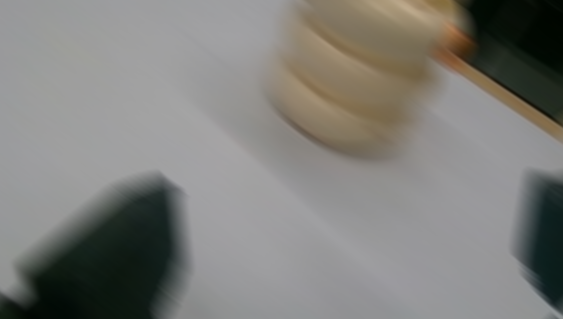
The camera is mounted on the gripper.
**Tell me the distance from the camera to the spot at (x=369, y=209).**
About 231 mm.

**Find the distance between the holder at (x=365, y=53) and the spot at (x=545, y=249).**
About 152 mm.

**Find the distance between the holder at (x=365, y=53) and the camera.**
About 211 mm.

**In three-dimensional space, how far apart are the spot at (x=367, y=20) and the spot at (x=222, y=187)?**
About 115 mm.

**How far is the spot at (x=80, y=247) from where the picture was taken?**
About 67 mm.

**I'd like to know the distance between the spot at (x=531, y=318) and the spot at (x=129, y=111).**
About 254 mm.

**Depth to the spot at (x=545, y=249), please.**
About 80 mm.

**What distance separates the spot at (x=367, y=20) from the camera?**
About 201 mm.

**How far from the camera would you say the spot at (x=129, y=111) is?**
About 233 mm.

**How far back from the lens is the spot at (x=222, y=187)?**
About 212 mm.

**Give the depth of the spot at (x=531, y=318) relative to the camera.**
About 205 mm.

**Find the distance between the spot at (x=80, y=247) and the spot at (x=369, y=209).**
About 185 mm.

